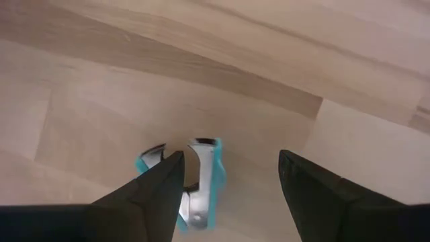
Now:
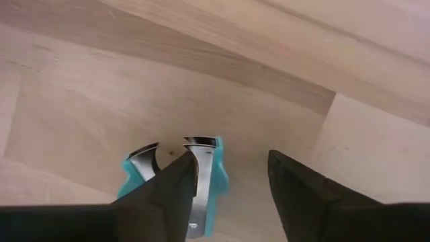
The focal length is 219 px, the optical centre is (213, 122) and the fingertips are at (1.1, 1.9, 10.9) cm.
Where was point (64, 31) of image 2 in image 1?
[86, 52]
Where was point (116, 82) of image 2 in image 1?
[129, 94]
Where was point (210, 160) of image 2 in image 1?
[211, 158]
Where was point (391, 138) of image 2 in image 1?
[376, 137]
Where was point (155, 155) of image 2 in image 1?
[163, 154]
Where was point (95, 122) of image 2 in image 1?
[112, 129]
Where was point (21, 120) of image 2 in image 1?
[49, 129]
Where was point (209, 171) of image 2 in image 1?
[210, 167]
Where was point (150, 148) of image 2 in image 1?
[158, 148]
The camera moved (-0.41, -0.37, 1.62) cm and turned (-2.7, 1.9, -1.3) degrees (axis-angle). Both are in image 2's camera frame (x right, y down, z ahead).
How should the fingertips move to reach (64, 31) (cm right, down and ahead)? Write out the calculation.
In image 1: (86, 52)
Lens distortion: small
With the camera's turn undone = (86, 52) rotated by (2.7, -1.9, 1.3) degrees = (76, 36)
Parallax in x = 76 - 64 = 12 px
Pixels from centre = 76 - 213 = -137 px
Depth = (focal length × move right - pixels from centre × move ahead) / parallax = (219 × (-0.41) - (-137) × 1.62) / 12 = (-89.79 - (-221.94)) / 12 = 132.15 / 12 = 11.0 cm
Right of the camera ≈ -7.6 cm
Down from the camera ≈ -4.7 cm
From the fingertips = (right, down, depth) - fingertips = (-7.6, -4.7, 11.0) - (1.1, 1.9, 10.9) = (-8.7, -6.6, 0.1) cm
Would closing now pinch that exact spot? no
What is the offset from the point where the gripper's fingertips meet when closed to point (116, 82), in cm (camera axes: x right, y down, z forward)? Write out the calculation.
In image 1: (129, 94)
Lens distortion: small
With the camera's turn undone = (129, 94) rotated by (2.7, -1.9, 1.3) degrees = (121, 81)
Parallax in x = 121 - 116 = 5 px, too small to triangulate
Depth ≈ 11.6 cm
Right of the camera = (x - centre x) × depth / focal length = (116 - 213) × 11.6 / 219 = -5.1 cm
Down from the camera = (y - centre y) × depth / focal length = (82 - 122) × 11.6 / 219 = -2.1 cm
From the fingertips = (right, down, depth) - fingertips = (-5.1, -2.1, 11.6) - (1.1, 1.9, 10.9) = (-6.2, -4.0, 0.7) cm
Would closing now pinch that exact spot? no
